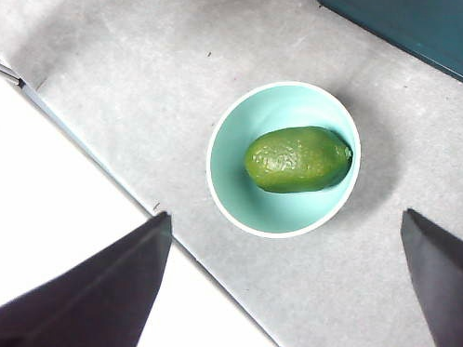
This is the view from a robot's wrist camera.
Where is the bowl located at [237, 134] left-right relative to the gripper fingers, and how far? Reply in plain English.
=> The left-right offset of the bowl located at [237, 134] with respect to the end effector is 4.2 centimetres left.
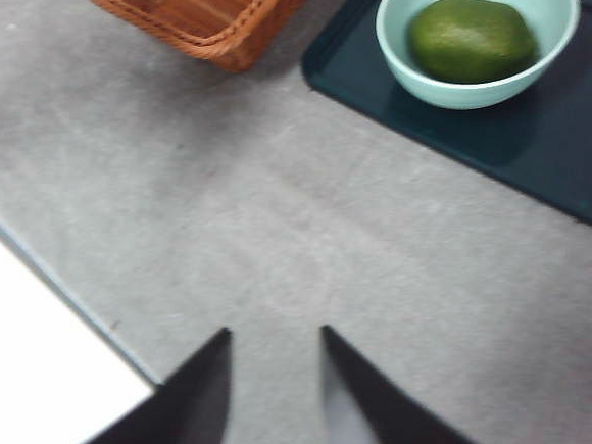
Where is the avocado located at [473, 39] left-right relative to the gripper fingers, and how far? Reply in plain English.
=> The left-right offset of the avocado located at [473, 39] with respect to the end effector is 12.9 centimetres right.
